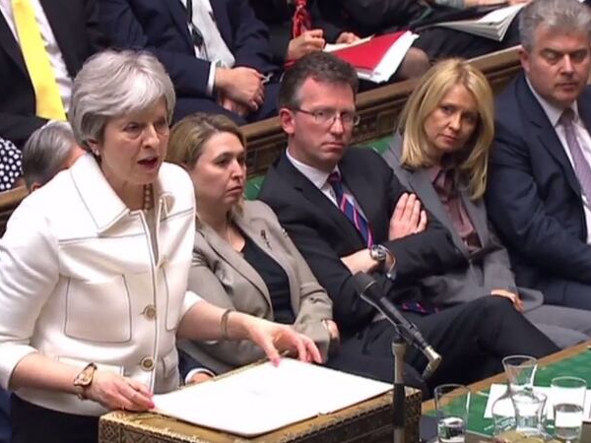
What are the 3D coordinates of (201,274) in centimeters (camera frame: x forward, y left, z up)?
(739, 22, -12)

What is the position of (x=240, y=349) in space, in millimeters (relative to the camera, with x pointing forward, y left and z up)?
(7300, 127, -298)

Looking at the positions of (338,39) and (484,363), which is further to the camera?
(338,39)

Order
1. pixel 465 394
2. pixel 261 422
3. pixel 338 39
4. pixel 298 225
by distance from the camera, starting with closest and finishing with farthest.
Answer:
pixel 261 422
pixel 465 394
pixel 298 225
pixel 338 39

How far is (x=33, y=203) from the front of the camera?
5.64m

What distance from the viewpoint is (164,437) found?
198 inches

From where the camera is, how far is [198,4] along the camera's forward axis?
1001cm

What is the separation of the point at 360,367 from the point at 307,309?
0.73ft

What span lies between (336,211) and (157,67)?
2.73 meters

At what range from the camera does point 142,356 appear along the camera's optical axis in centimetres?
584

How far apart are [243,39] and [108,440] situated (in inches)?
208

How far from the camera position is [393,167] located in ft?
29.7

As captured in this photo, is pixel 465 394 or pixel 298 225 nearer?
pixel 465 394

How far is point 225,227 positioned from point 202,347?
0.55 meters

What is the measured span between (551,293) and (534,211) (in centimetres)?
27

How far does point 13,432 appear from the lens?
230 inches

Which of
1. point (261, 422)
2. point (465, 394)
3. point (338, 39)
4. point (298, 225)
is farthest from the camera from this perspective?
point (338, 39)

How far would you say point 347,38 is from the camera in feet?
36.3

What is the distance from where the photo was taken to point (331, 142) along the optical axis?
8415 millimetres

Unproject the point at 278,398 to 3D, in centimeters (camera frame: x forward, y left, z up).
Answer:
(524, 3, -29)

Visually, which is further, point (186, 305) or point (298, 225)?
point (298, 225)

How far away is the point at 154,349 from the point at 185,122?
206cm

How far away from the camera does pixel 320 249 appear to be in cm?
822
